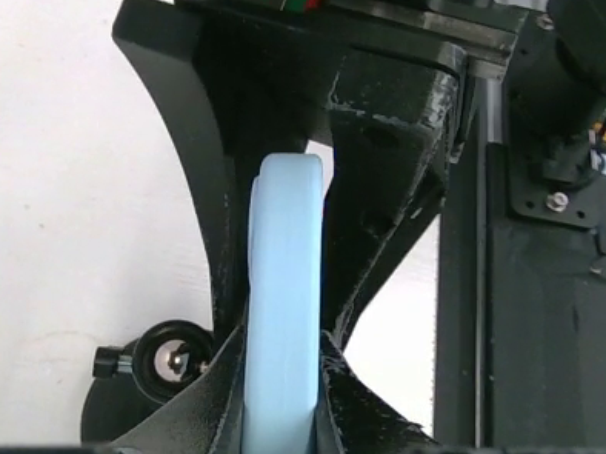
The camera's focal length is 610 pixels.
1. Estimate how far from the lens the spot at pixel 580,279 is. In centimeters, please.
About 42.9 centimeters
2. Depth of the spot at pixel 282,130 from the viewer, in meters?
About 0.176 meters
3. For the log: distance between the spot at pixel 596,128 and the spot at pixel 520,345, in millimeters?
About 200 millimeters
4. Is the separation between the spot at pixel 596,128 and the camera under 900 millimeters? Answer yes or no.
Yes
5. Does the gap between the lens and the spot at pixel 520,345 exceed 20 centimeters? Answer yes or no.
Yes
